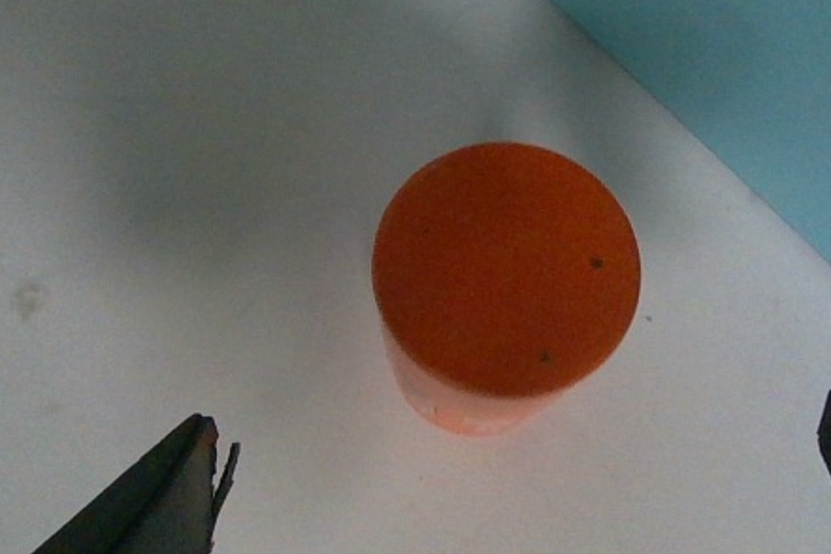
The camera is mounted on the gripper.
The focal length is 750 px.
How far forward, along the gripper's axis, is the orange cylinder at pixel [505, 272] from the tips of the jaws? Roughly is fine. Approx. 3 centimetres.
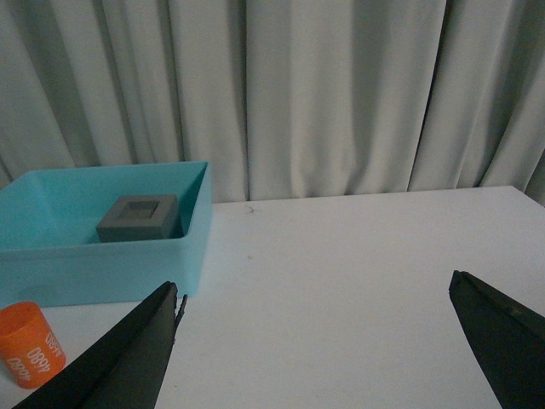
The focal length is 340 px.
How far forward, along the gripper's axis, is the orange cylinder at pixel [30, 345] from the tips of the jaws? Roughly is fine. Approx. 14 centimetres.
